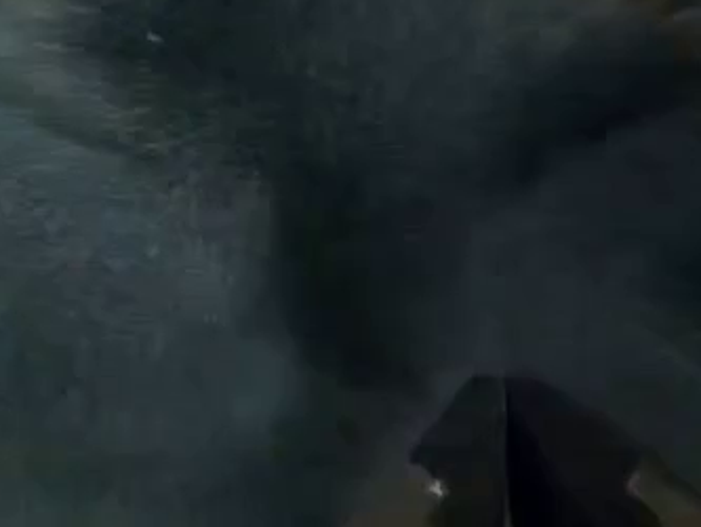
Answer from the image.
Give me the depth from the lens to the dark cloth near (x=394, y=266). 13.9 cm or so.
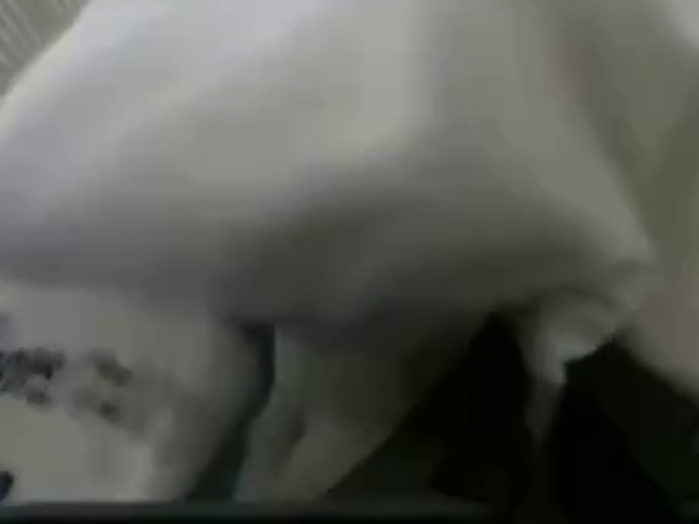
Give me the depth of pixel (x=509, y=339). 10.0 cm or so.
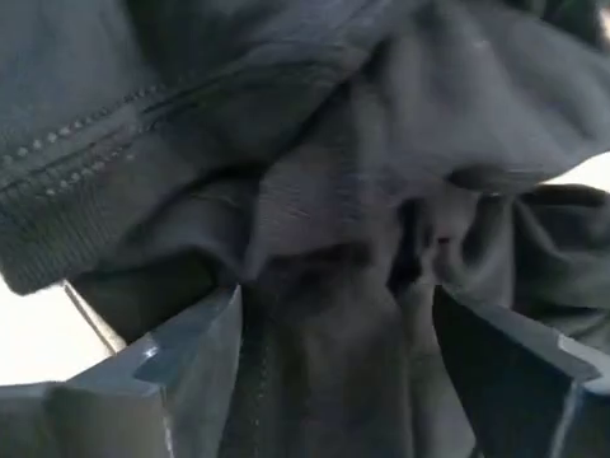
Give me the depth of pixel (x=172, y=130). 7.9 cm or so.
